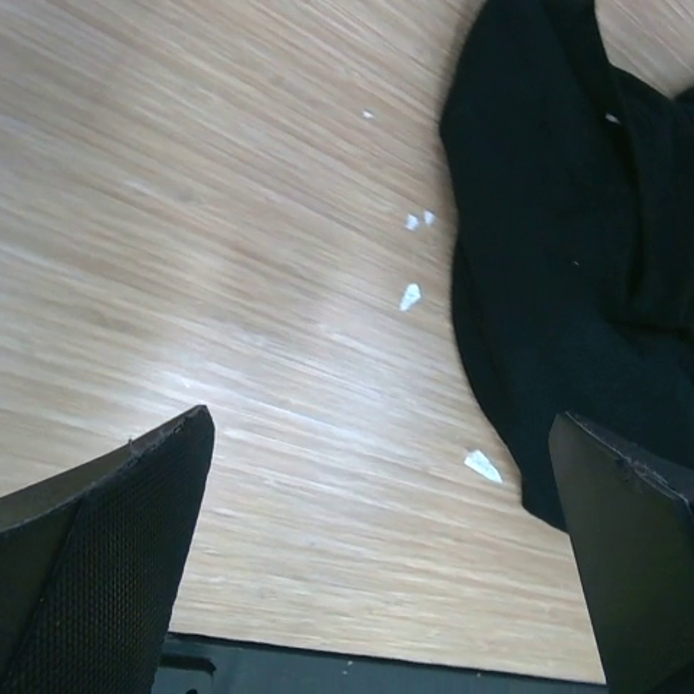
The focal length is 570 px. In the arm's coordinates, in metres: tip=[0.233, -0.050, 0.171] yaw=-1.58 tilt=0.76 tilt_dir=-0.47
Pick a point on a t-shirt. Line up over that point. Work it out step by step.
T-shirt: pixel (629, 246)
Spot straight below the gripper: (268, 326)
Offset right in the image ≈ 0.222 m
Offset up in the image ≈ 0.039 m
Image right, in the arm's axes = (cos(yaw), sin(yaw)) = (cos(-1.58), sin(-1.58)) = (-0.009, -1.000)
Image up, in the arm's axes = (-sin(yaw), cos(yaw)) = (1.000, -0.009)
Move = offset right × image right + offset up × image up = 0.222 × (-0.009, -1.000) + 0.039 × (1.000, -0.009) = (0.037, -0.222) m
Goal = tip + move = (0.233, -0.050) + (0.037, -0.222) = (0.270, -0.272) m
Length of the move = √(0.037² + (-0.222)²) = 0.225 m
Lined up to begin with (within 0.02 m)? 0.225 ≥ 0.02, so no
